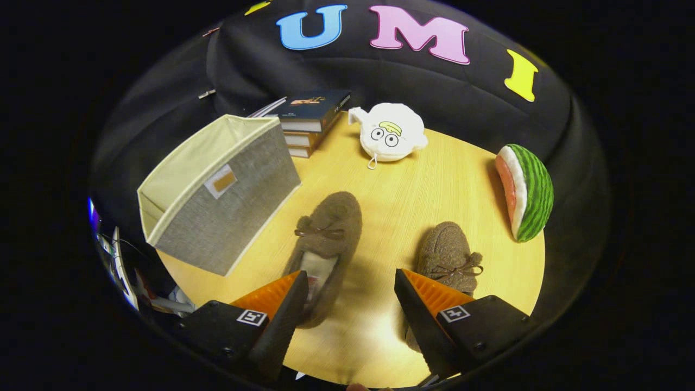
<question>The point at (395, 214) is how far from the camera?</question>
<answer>12.6 inches</answer>
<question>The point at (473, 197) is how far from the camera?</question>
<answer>13.3 inches</answer>
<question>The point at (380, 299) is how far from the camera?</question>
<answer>8.7 inches</answer>
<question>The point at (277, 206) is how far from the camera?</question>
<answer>13.0 inches</answer>
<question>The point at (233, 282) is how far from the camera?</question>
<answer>9.0 inches</answer>
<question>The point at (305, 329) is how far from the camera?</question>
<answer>7.4 inches</answer>
